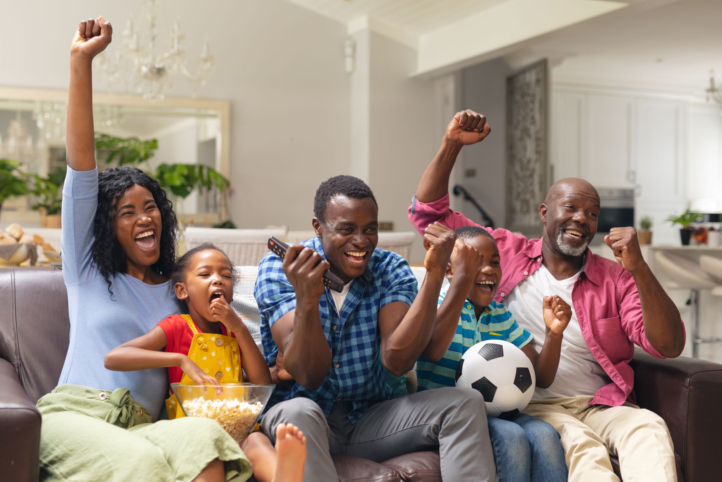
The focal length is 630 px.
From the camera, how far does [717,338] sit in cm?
401

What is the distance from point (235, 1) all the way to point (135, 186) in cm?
457

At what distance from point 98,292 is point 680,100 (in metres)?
7.53

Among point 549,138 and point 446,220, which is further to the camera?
point 549,138

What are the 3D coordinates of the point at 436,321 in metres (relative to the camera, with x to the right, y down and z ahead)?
(0.19, 0.20, 1.58)

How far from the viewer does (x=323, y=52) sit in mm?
6090

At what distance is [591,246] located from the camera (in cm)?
680

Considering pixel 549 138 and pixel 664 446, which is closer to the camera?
pixel 664 446

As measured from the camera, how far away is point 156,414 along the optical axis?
62.5 inches

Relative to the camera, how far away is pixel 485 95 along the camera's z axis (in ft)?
20.5

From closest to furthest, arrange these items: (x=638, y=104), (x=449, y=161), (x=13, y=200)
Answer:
(x=449, y=161)
(x=13, y=200)
(x=638, y=104)

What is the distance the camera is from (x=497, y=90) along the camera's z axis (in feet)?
20.4

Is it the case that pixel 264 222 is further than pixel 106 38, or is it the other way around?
pixel 264 222

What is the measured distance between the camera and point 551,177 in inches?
266

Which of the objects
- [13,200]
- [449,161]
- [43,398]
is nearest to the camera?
[43,398]

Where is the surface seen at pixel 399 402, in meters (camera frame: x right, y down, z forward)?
(0.10, 0.40, 1.58)

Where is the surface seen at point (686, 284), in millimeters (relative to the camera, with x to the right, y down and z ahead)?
(2118, 280, 4098)

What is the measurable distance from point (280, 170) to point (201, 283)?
14.6 ft

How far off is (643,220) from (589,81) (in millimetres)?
2122

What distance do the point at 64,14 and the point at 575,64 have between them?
16.2 ft

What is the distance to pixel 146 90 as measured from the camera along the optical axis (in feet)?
17.7

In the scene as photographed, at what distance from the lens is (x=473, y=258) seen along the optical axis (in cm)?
155

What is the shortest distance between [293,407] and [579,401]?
87 cm
